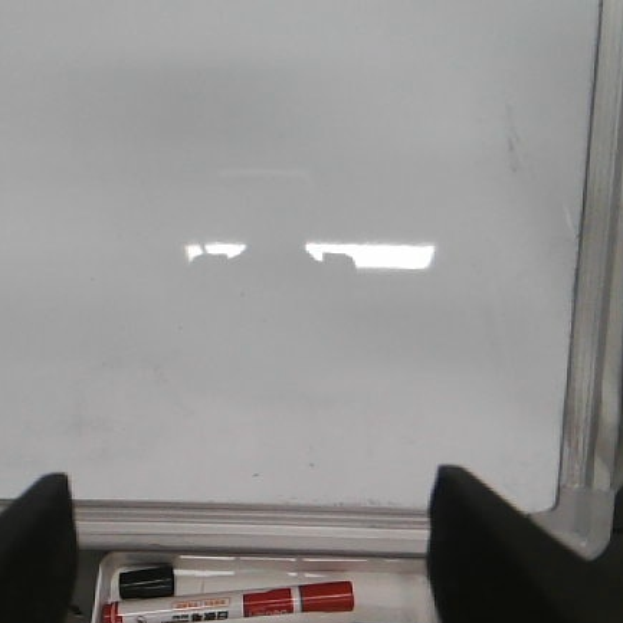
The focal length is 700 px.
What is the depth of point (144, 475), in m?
0.281
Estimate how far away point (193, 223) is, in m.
0.259
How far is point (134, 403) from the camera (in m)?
0.274
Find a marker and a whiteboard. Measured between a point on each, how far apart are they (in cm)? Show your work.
Marker: at (317, 596), depth ≈ 27.9 cm
Whiteboard: at (157, 251), depth ≈ 26.1 cm
Offset across the image ≈ 14.7 cm
Depth offset = 27.9 - 26.1 = 1.8 cm
Total distance = √(offset across the image² + depth offset²) = √(14.7² + 1.8²) = 14.8 cm
